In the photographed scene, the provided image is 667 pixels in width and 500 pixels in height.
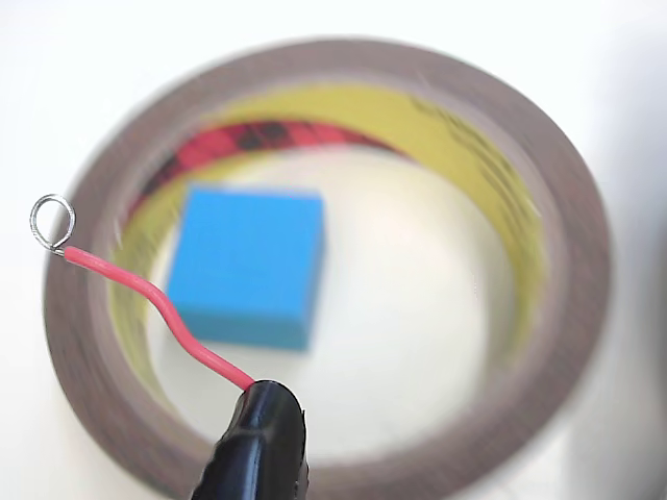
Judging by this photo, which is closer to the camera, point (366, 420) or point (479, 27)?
point (366, 420)

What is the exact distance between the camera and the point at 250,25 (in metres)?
0.35

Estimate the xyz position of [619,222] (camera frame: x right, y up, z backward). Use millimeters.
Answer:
(118, 14, -300)

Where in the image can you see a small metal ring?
(52, 224)

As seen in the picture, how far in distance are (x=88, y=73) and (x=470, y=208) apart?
0.20 m

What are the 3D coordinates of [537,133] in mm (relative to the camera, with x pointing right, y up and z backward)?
(76, 49, -286)

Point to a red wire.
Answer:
(157, 303)

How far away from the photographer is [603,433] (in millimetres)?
260

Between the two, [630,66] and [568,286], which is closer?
[568,286]

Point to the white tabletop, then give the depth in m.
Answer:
[395, 281], 0.289 m

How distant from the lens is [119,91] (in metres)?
0.33

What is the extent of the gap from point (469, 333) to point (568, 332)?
4.4cm

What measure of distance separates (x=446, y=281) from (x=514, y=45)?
13.7 centimetres

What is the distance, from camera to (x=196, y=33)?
0.35 metres

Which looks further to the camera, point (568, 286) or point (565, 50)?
point (565, 50)

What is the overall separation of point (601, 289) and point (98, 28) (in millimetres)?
286

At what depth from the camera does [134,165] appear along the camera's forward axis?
292 millimetres

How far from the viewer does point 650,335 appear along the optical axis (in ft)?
0.91

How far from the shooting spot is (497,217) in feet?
0.96

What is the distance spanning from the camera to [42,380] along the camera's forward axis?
0.27 metres
